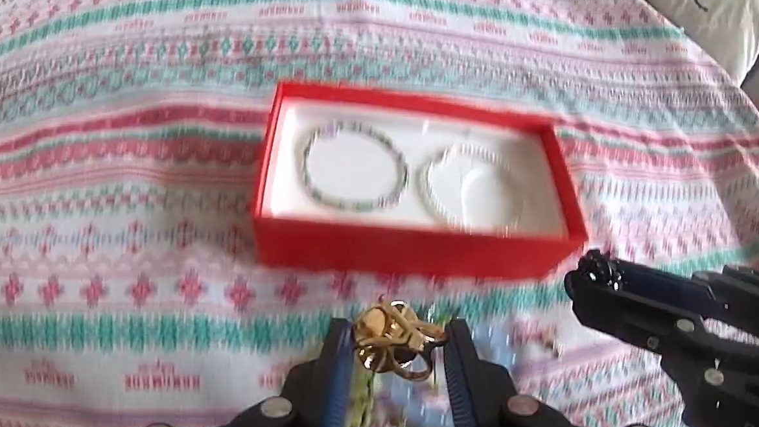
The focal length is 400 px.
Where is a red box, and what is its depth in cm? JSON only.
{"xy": [413, 254], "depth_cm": 20.5}
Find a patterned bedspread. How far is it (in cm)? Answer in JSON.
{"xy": [89, 214], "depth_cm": 18.0}
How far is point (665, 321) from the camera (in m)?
0.119
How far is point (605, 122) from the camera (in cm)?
35.2
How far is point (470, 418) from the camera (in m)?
0.077
